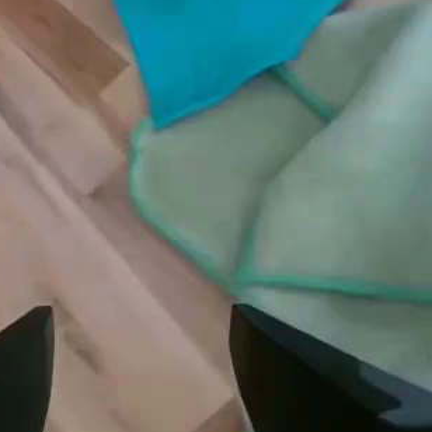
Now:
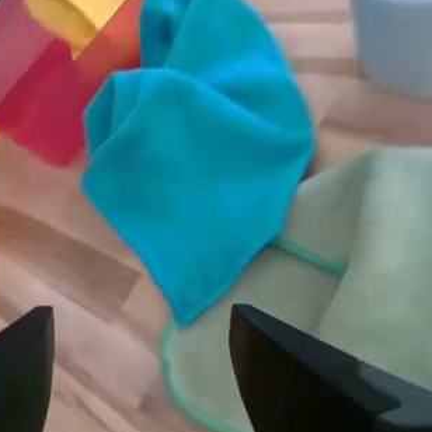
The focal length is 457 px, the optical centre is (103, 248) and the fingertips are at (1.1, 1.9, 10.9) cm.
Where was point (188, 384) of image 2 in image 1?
[147, 185]
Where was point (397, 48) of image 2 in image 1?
out of view
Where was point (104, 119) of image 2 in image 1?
out of view
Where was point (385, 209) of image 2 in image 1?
[402, 64]
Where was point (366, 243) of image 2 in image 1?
[369, 93]
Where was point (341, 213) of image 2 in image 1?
[356, 59]
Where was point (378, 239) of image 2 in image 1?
[382, 91]
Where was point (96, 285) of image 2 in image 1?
[76, 63]
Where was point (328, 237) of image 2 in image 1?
[333, 79]
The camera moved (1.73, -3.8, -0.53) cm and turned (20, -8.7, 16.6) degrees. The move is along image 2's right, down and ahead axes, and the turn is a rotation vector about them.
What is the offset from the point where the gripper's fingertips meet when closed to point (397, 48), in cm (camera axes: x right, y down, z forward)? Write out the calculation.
Same point in image 1: out of view, so can't triangulate
Depth ≈ 24.7 cm
Right of the camera ≈ 16.1 cm
Down from the camera ≈ -11.0 cm
Offset = (right, down, depth) - fingertips = (16.1, -11.0, 24.7) - (1.1, 1.9, 10.9) = (15.0, -12.9, 13.8) cm
Between the fingers? no
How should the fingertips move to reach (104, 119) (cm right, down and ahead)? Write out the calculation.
Same point in image 1: out of view, so can't triangulate
Depth ≈ 32.8 cm
Right of the camera = (x - centre x) * depth / focal length = (104 - 103) * 32.8 / 457 = 0.1 cm
Down from the camera = (y - centre y) * depth / focal length = (119 - 248) * 32.8 / 457 = -9.3 cm
Offset = (right, down, depth) - fingertips = (0.1, -9.3, 32.8) - (1.1, 1.9, 10.9) = (-1.0, -11.2, 21.9) cm
Between the fingers? no
